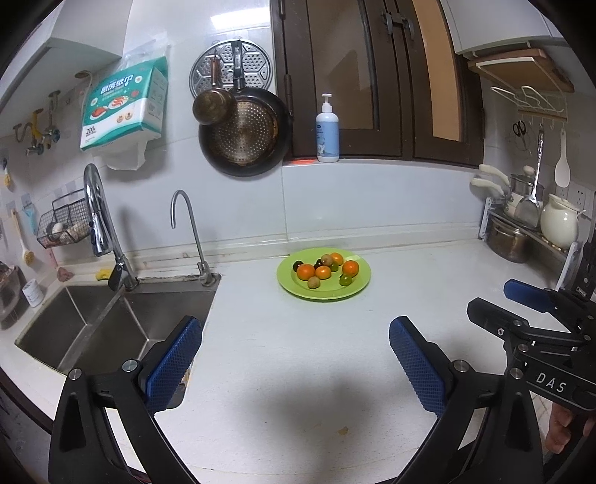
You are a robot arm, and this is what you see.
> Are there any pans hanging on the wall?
Yes, there are pans hanging on the tiled wall.
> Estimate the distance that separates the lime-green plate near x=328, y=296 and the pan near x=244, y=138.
~39.0 cm
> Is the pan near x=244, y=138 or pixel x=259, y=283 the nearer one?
the pan near x=244, y=138
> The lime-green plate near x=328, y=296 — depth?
~44.3 cm
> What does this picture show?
It shows a kitchen with a white counter, a plate of small fruits, a metal sink, pans hanging on the wall and black gripper jaws in the foreground.
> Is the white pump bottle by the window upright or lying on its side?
The bottle is standing upright.
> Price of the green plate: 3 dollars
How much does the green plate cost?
The green plate costs 3 dollars.
